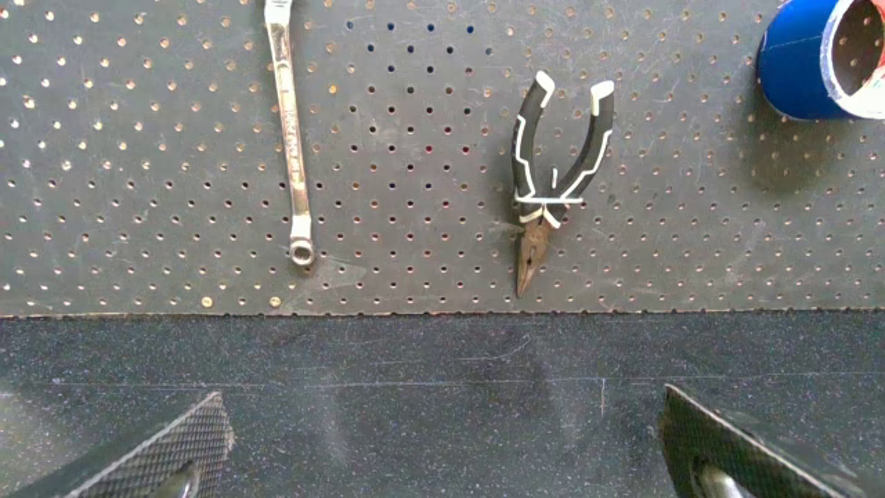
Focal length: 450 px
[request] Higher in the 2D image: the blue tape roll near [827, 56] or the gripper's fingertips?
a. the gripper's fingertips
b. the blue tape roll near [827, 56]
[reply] b
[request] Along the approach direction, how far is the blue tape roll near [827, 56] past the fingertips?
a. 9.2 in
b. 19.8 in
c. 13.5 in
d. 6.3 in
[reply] a
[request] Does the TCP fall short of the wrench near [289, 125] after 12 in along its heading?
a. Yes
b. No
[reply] b
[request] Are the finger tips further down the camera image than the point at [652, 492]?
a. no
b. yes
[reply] a
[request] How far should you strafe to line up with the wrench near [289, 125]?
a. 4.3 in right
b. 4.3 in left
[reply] b
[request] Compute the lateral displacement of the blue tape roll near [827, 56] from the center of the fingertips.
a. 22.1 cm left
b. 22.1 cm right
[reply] b
